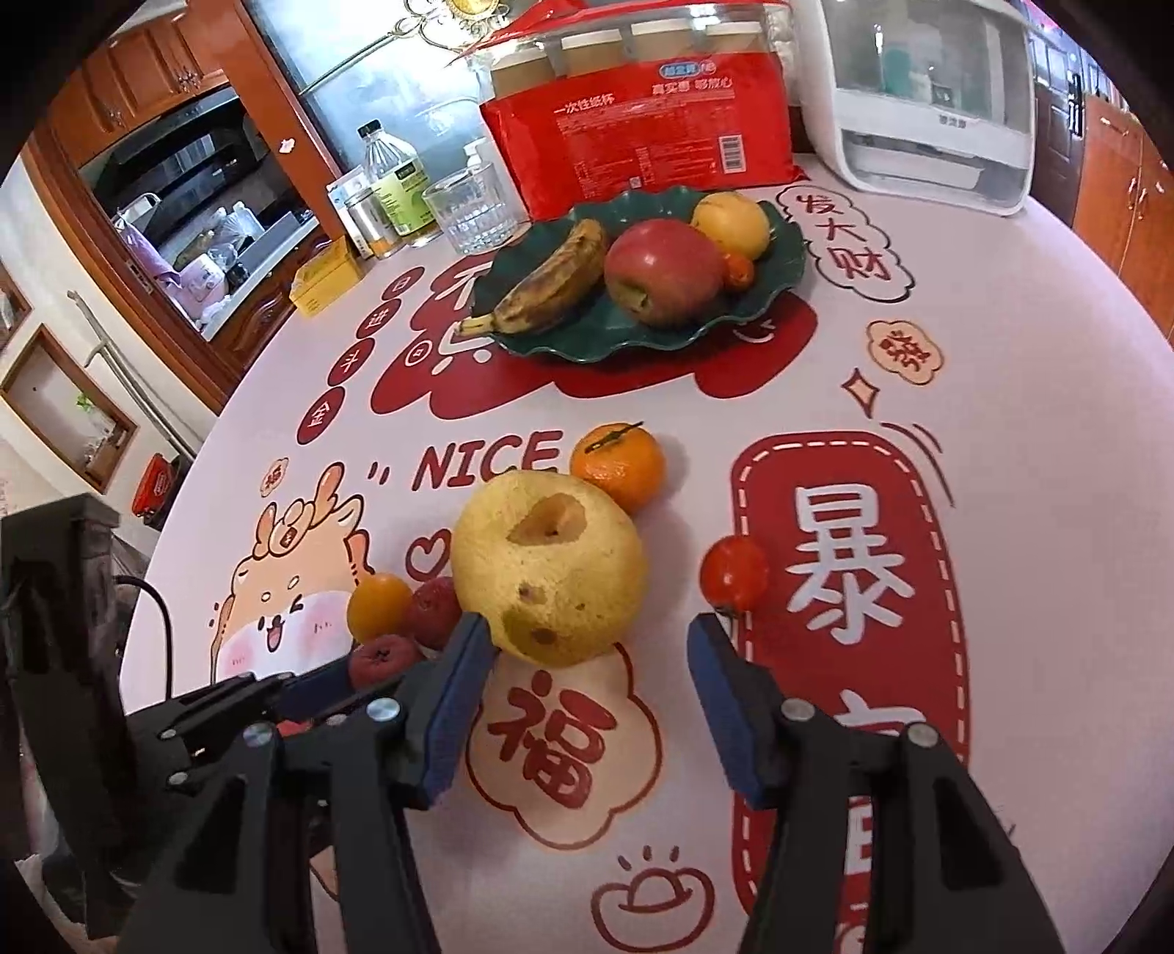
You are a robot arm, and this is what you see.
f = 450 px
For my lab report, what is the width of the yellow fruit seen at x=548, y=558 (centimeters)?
Something like 6.8 centimeters.
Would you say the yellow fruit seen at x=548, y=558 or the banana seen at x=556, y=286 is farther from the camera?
The farther one is the banana.
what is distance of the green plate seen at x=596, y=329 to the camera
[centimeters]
It's 26.4 centimeters away.
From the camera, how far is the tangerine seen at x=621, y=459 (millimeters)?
174 millimeters from the camera.
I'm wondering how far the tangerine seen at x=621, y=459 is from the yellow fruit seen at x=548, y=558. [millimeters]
The distance is about 58 millimeters.
